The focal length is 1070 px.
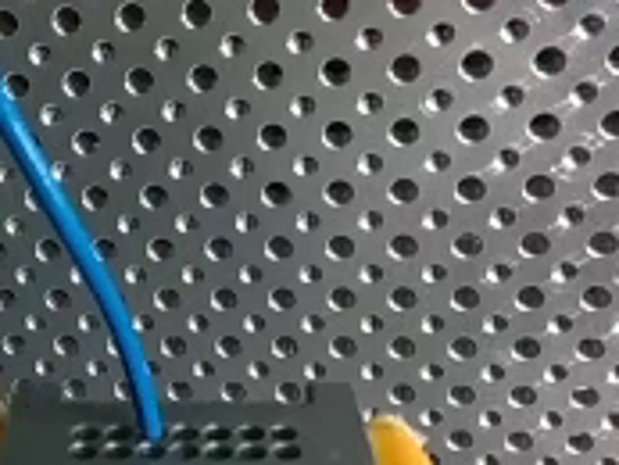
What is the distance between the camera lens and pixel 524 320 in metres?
0.370

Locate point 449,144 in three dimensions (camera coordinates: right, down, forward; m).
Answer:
(0.042, -0.027, 0.340)

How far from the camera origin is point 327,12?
0.324 metres

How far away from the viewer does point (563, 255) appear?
0.357 metres

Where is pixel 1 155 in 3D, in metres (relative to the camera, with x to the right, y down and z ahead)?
(-0.101, -0.026, 0.348)

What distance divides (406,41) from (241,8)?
0.049 meters

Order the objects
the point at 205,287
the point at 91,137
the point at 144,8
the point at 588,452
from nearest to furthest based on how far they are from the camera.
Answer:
the point at 144,8, the point at 91,137, the point at 205,287, the point at 588,452

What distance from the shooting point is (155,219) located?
358mm

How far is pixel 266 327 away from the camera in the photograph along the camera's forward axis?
0.378 meters

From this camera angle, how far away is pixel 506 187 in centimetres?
34.6

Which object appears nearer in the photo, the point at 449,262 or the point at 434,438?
the point at 449,262

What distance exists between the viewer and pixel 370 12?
32.1 cm

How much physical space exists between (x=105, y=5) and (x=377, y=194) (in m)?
0.104

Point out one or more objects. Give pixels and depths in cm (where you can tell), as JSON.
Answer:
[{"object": "blue cable", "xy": [23, 148]}, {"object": "perforated table", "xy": [570, 194], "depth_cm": 34.7}]

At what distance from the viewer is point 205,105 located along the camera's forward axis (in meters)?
0.338

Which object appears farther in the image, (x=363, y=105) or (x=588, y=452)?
(x=588, y=452)

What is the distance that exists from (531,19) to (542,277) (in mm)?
86
